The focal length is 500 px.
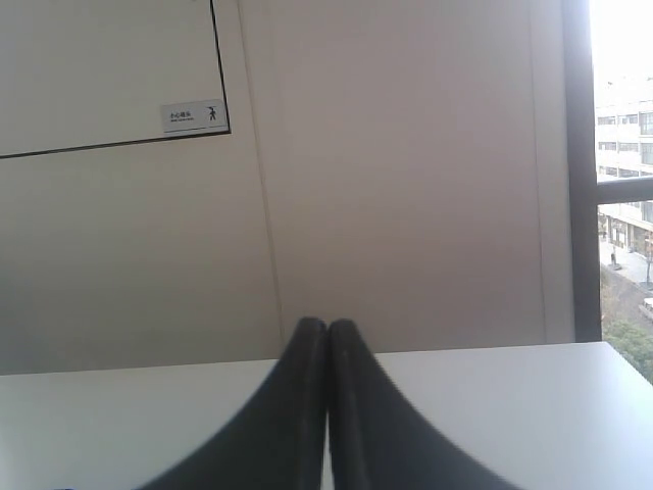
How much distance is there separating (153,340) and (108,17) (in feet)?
1.83

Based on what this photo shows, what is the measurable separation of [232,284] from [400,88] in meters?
0.44

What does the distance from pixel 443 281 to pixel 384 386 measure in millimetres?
796

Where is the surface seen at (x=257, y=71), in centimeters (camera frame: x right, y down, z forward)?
(-11.0, -24.5, 81.6)

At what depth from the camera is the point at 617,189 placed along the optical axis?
0.83 m

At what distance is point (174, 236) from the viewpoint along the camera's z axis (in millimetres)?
886

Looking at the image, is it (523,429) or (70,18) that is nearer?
(523,429)

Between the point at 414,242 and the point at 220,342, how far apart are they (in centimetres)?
38.9

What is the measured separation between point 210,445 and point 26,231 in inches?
39.34

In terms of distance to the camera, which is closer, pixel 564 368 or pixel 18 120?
pixel 564 368

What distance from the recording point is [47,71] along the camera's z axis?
86.1 centimetres

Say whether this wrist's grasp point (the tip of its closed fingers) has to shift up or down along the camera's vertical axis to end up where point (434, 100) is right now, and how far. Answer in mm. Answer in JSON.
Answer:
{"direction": "up", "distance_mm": 226}

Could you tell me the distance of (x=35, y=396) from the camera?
0.79m

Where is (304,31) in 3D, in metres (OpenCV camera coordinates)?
(-0.033, -0.302, 0.796)

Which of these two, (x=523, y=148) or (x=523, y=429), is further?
(x=523, y=148)

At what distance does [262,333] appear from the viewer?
0.90m

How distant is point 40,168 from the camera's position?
35.06 inches

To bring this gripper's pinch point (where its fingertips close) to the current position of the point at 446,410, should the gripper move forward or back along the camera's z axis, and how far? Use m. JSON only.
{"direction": "forward", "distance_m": 0.471}

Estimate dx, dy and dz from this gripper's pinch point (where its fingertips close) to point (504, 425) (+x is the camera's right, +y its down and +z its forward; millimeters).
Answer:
(194, 187, 429)

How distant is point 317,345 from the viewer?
0.10m

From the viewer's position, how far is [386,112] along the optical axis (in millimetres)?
809

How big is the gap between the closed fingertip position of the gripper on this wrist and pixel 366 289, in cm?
75.3

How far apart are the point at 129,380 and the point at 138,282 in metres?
0.18

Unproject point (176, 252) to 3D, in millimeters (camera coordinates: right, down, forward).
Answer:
(-264, 52, 890)

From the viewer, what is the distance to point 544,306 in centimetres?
84.2
